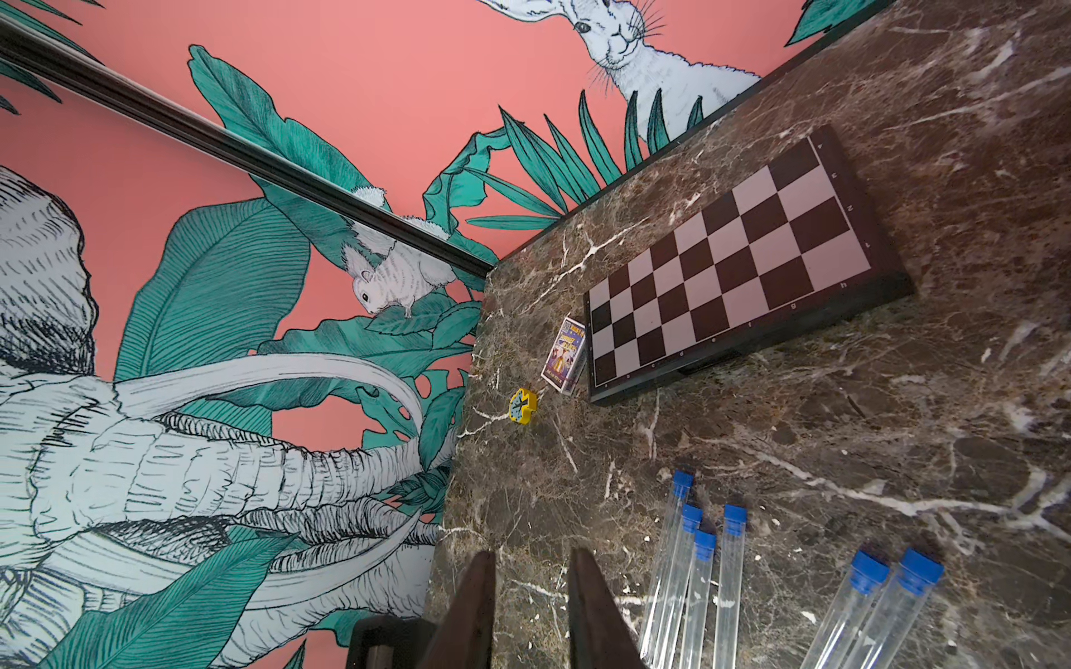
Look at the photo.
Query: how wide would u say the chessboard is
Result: 14.3 cm.
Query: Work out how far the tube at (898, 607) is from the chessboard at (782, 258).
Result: 22.1 cm.
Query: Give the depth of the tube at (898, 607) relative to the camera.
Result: 21.5 cm.
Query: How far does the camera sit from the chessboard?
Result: 29.8 cm.
